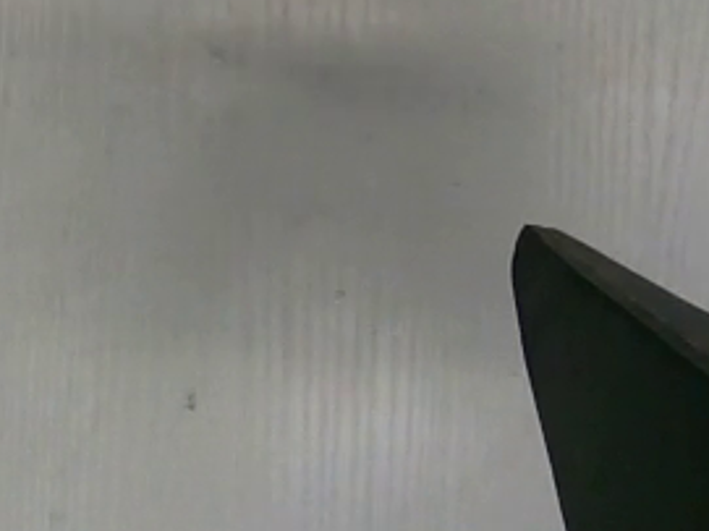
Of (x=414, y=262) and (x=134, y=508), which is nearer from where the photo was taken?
(x=414, y=262)

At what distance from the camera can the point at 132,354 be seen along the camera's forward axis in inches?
11.24

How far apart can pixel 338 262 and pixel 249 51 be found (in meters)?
0.061

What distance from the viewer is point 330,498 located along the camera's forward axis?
0.291m

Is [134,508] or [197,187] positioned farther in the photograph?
[134,508]

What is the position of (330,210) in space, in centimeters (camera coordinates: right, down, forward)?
(-0.7, -1.5, 27.3)

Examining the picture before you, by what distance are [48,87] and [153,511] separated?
12.4 cm

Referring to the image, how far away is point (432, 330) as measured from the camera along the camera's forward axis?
0.279m

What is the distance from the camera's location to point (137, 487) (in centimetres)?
29.4

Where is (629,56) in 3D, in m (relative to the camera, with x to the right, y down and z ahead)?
(0.068, -0.053, 0.260)

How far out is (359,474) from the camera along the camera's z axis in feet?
0.948

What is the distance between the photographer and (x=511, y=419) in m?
0.283

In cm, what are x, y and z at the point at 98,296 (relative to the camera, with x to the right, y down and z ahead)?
(-7.2, 0.9, 28.2)

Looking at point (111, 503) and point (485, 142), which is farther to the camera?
point (111, 503)

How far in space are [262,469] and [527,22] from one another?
0.460ft

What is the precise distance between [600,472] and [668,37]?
0.537ft

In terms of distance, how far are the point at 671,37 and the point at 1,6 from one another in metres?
0.175

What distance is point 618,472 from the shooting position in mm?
118

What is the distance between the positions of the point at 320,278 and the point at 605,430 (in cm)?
16.1

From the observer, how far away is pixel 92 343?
0.937ft

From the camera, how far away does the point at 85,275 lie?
28.1cm
